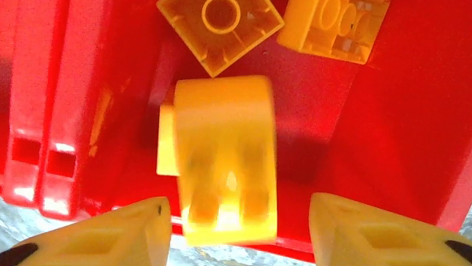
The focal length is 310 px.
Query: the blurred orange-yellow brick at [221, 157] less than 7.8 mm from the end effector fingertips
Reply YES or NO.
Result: NO.
